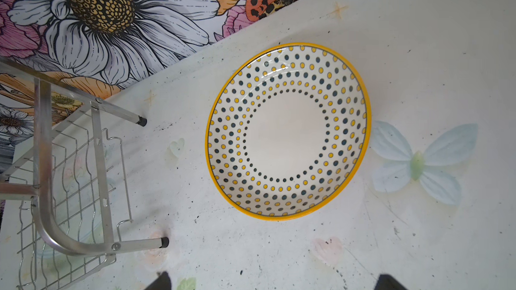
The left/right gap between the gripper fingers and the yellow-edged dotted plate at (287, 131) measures two centimetres to the right.
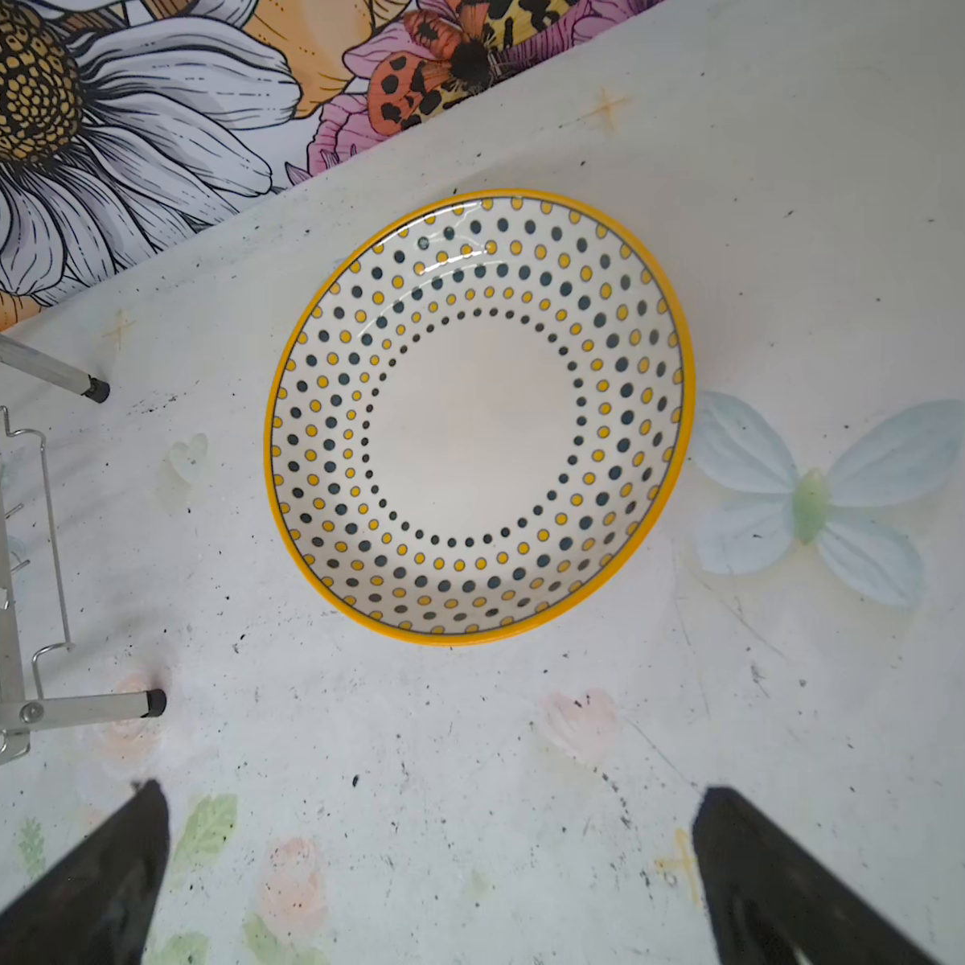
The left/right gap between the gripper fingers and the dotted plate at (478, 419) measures three centimetres to the right.
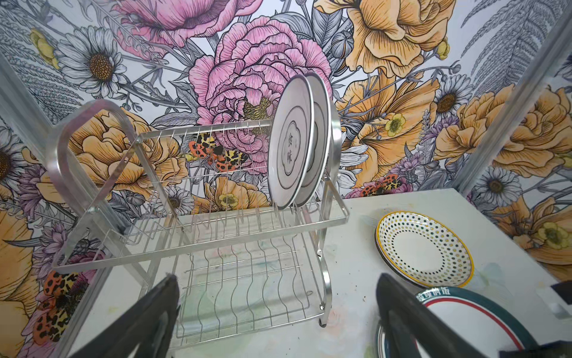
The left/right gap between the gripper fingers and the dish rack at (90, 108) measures twenty-four centimetres to the left.
